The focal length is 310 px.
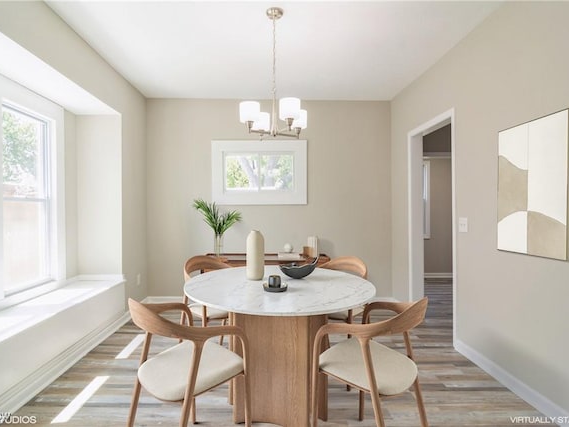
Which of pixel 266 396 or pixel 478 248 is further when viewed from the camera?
pixel 478 248

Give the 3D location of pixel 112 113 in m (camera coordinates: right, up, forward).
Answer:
(-1.78, 1.04, 3.20)

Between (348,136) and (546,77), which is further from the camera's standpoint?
(348,136)

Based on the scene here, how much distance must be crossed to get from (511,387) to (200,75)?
12.3 feet

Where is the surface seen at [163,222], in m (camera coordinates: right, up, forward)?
(-1.56, -0.11, 3.99)

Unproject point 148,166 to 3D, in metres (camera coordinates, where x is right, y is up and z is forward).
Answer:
(-1.75, 0.60, 3.99)

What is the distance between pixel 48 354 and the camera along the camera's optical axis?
7.14ft

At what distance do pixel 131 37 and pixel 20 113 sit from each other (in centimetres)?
111

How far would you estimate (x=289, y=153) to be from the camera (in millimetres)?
4070

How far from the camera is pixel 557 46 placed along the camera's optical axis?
6.01ft

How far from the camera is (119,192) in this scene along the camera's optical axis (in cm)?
326

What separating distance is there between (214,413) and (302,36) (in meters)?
2.78

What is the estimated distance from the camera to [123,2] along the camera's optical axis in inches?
82.6

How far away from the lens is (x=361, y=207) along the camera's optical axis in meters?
4.16

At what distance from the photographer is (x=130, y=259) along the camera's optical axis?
3498 millimetres

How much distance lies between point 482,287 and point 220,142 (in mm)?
3168

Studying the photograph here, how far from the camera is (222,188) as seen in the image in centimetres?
401

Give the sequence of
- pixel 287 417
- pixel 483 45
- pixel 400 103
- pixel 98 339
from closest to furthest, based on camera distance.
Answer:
pixel 287 417, pixel 483 45, pixel 98 339, pixel 400 103

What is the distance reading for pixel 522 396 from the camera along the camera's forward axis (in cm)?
210

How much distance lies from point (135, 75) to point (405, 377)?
3.54m

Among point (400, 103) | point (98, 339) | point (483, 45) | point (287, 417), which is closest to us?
point (287, 417)

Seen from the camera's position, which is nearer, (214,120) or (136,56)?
(136,56)

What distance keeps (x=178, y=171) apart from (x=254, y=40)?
2.01 metres
